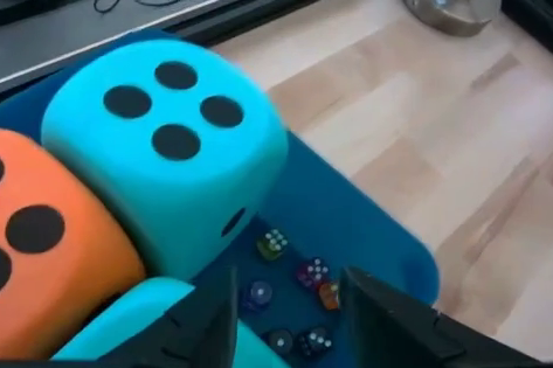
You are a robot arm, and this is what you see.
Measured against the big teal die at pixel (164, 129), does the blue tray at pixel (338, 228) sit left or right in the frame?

right

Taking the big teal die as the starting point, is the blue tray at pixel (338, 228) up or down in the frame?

down

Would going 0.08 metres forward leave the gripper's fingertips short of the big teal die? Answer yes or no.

no

